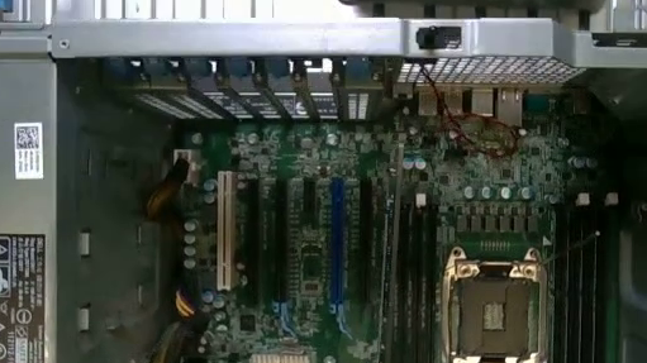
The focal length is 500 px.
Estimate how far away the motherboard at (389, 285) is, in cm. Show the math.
True size ≈ 30.7 cm
Opposite edges: (200, 292), (615, 278)
Apparent size = √((615 − 200)² + (292 − 278)²) = 415 px
Distance from the camera = focal length × true size / apparent size = 500 × 30.7 / 415 = 37.0 cm
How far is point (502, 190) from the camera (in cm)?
36.1
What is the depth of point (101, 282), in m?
0.27
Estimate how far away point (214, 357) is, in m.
0.38
